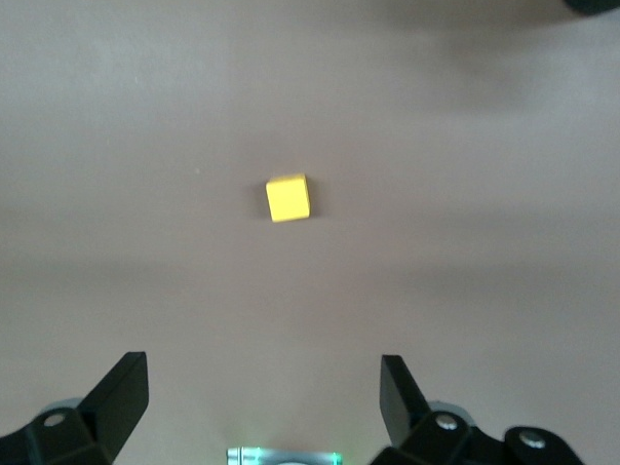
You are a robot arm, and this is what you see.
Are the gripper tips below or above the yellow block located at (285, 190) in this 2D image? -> In the 2D image, the gripper tips are below the yellow block located at (285, 190).
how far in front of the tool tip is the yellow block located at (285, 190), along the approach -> Something like 14 in.
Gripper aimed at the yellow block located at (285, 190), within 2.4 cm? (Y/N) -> N.
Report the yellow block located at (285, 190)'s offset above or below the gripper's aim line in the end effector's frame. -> Go 2 in up.
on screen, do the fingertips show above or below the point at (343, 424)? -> The fingertips appear above the point at (343, 424) in the shot.
